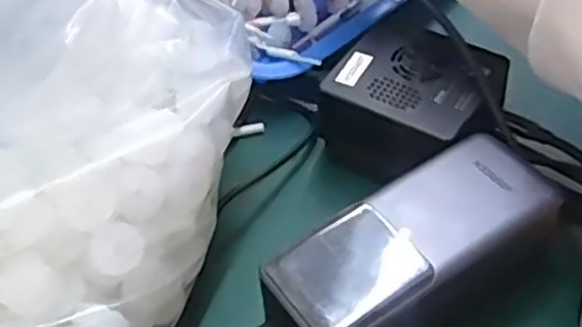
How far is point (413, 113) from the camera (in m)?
0.371
